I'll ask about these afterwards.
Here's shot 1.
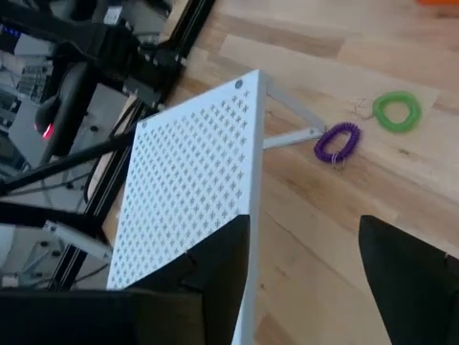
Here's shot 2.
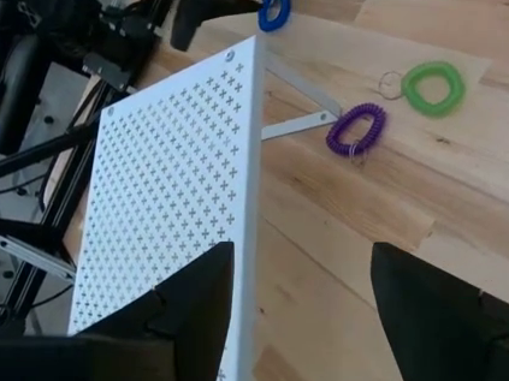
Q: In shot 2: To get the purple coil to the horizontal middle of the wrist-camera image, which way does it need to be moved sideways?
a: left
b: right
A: a
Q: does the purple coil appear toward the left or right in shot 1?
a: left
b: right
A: b
